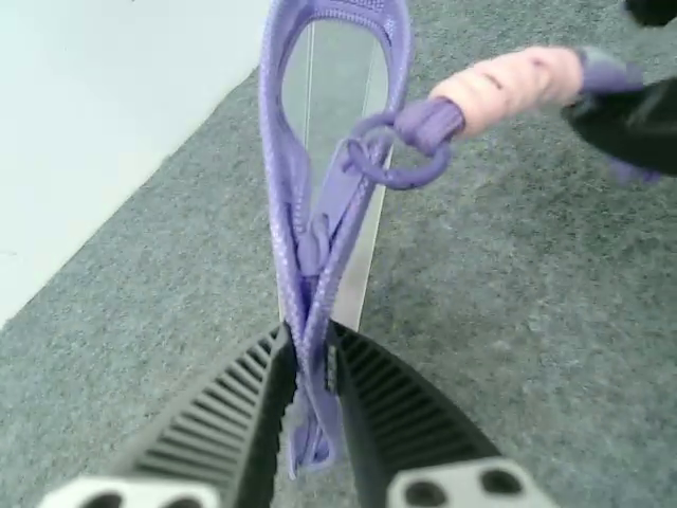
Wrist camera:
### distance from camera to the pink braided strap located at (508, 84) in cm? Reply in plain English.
It's roughly 11.4 centimetres from the lens.

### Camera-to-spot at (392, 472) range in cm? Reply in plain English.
I'd say 7.6 centimetres.

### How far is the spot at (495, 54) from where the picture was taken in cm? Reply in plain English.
Somewhere near 41.6 centimetres.

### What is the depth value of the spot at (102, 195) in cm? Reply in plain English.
I'd say 46.5 centimetres.

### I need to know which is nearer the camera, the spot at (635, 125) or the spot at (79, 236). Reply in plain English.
The spot at (635, 125) is nearer.

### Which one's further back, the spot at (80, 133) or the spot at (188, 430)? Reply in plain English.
The spot at (80, 133), I'd say.

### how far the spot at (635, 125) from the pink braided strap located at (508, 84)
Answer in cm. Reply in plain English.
It comes to 4.0 centimetres.

